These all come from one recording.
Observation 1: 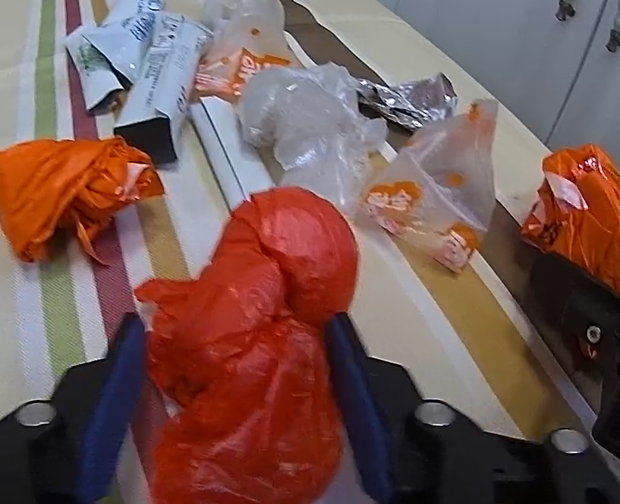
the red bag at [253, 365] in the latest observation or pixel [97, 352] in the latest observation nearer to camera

the red bag at [253, 365] in the latest observation

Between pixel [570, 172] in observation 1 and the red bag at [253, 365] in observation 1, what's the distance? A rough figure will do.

13 cm

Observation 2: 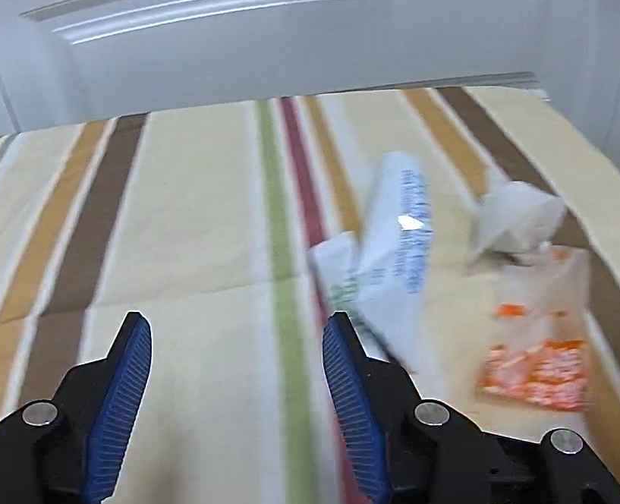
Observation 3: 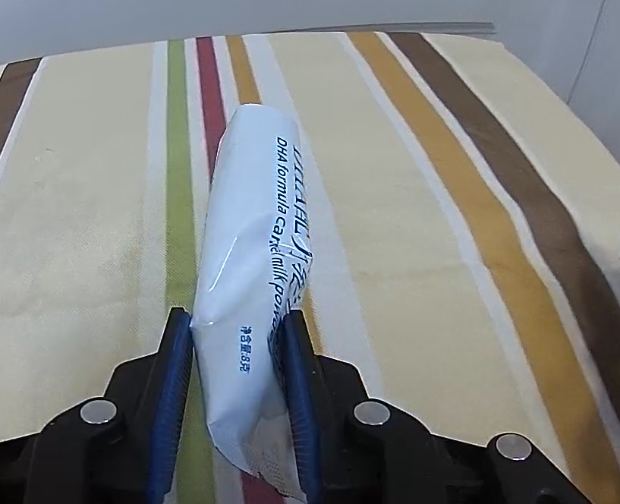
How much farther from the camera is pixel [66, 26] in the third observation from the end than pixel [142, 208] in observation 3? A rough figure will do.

7 cm

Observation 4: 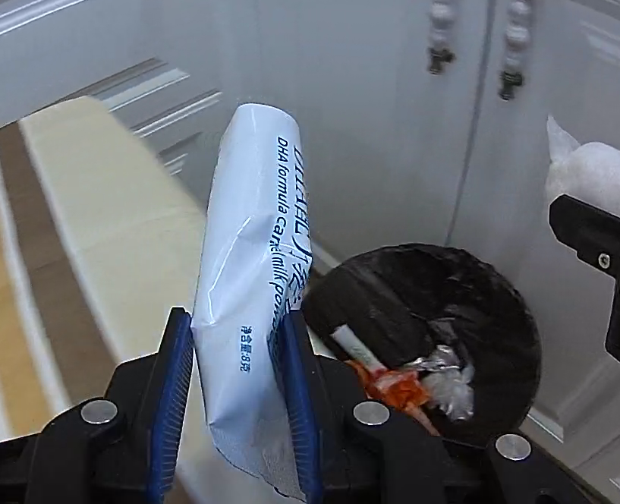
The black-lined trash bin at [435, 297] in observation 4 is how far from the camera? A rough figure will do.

57 cm

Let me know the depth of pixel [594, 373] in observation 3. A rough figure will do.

16 cm

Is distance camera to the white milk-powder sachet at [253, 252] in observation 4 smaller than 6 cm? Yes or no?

no

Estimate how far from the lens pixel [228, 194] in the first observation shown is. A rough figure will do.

18 cm

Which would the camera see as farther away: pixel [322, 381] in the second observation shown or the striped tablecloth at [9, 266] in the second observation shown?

the striped tablecloth at [9, 266] in the second observation shown

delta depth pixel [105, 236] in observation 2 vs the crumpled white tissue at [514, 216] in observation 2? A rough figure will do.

5 cm

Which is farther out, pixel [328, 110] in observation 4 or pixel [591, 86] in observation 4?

pixel [328, 110] in observation 4

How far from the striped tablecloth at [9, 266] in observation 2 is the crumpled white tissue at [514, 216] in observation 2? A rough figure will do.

29 cm

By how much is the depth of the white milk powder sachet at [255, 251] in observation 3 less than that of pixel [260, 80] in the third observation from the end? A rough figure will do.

36 cm

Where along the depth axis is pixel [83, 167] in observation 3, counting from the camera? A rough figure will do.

21 cm

